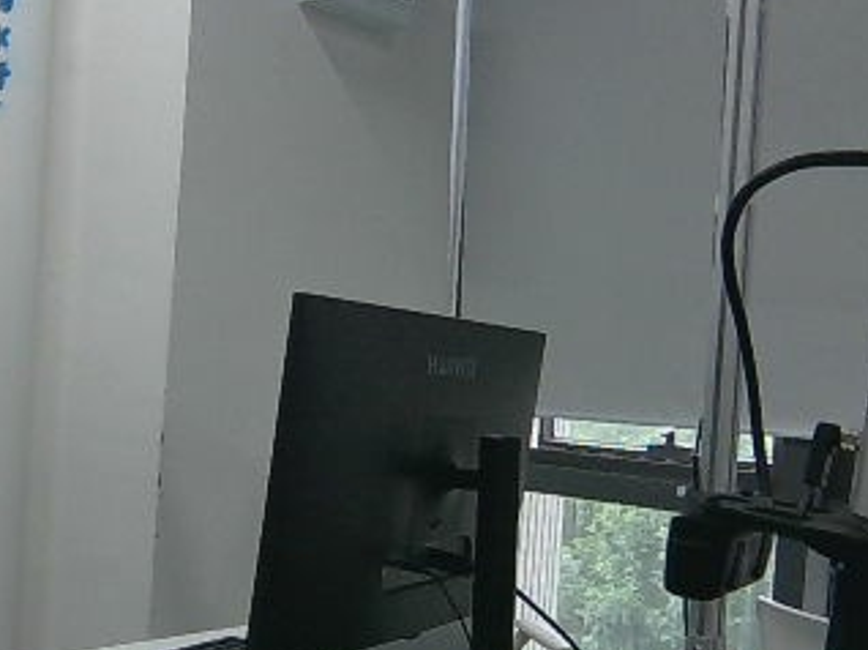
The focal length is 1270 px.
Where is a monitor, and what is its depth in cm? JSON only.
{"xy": [405, 419], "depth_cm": 118.2}
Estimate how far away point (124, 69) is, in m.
2.48
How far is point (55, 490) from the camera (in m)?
2.55
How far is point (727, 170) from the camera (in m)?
1.35
